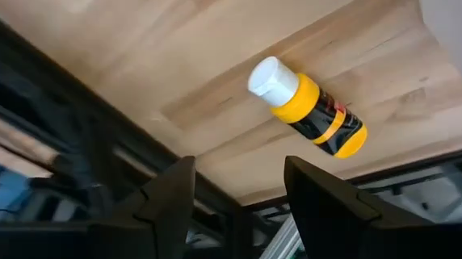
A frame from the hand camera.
### The paint bottle less wide than 0.014 metres? Return a boolean.
false

